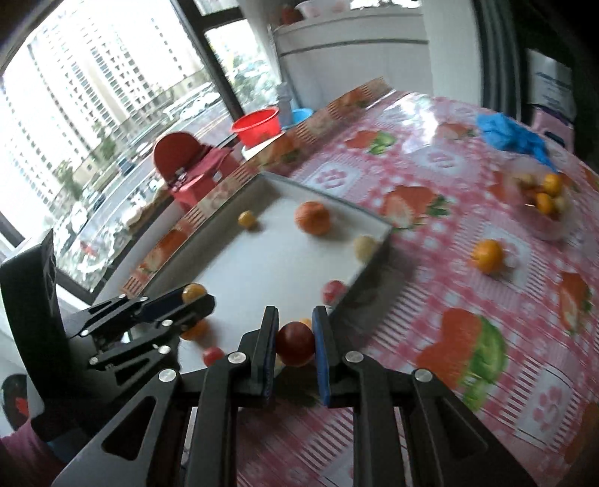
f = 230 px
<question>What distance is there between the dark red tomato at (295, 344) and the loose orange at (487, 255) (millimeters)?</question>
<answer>187 millimeters</answer>
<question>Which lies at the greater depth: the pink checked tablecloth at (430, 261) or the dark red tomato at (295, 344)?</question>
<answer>The pink checked tablecloth</answer>
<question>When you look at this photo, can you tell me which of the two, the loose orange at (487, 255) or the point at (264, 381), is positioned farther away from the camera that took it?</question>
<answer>The loose orange at (487, 255)</answer>
